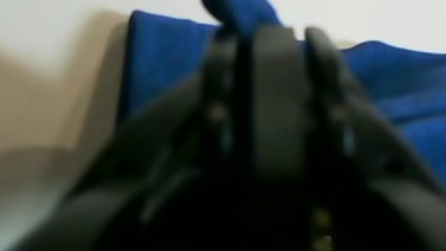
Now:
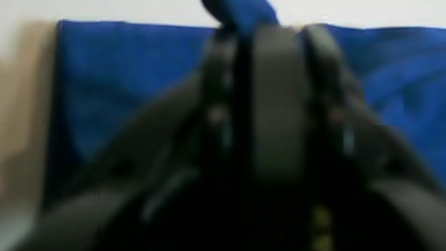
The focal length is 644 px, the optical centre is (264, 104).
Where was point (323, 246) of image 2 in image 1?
on the gripper
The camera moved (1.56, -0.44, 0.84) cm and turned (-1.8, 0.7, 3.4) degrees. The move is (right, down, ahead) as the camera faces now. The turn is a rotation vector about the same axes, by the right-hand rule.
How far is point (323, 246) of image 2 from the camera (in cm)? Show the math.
In image 1: it moves with the camera, so can't triangulate
Depth by eye ≈ 9.8 cm
